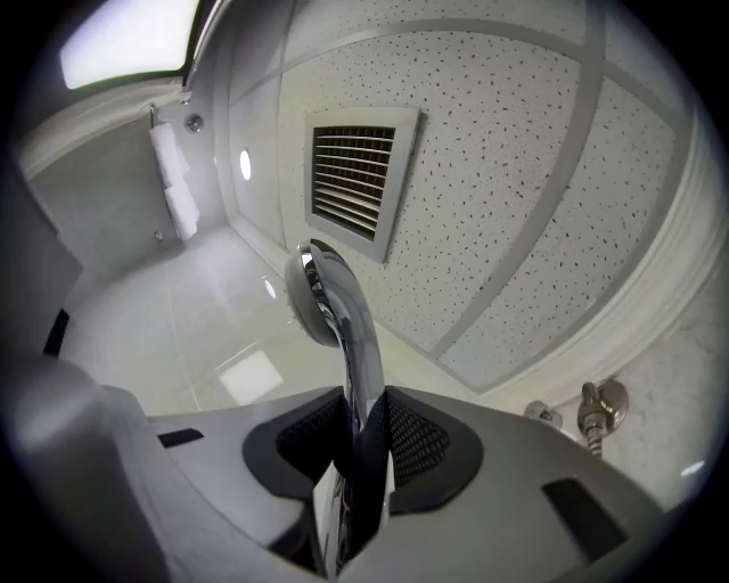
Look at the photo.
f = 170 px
Give me the depth of point (245, 409). (Unit: cm) Answer in a sentence. Answer: I'd say 5.8 cm.
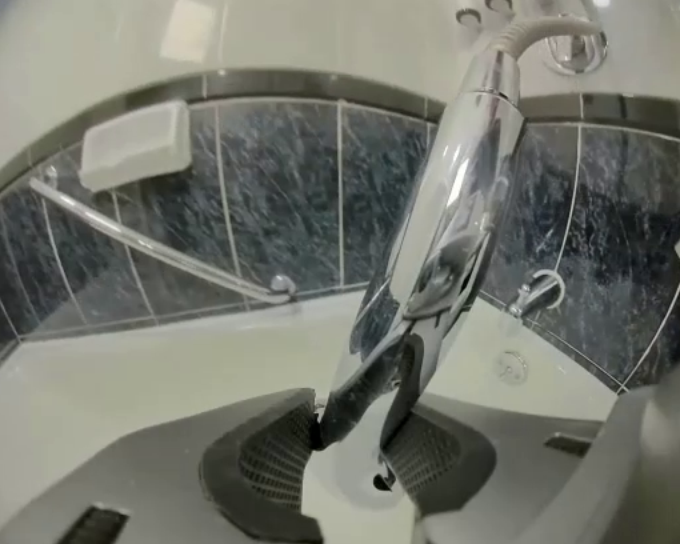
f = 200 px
Give me the depth of point (247, 359). (Unit: cm) Answer in a sentence. Answer: I'd say 35.0 cm.
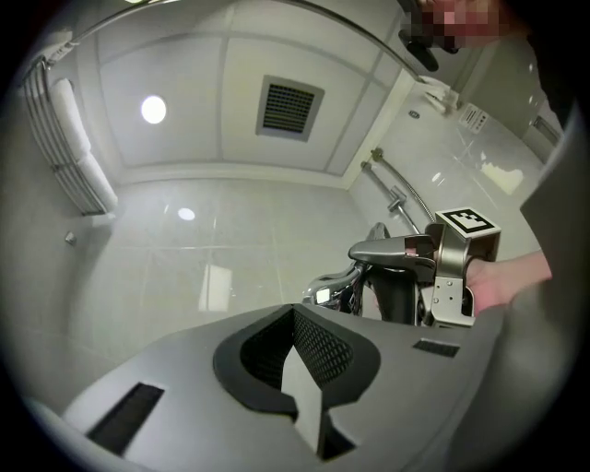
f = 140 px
Give me the depth of point (357, 245). (Unit: cm) Answer in a sentence. Answer: I'd say 17.4 cm.
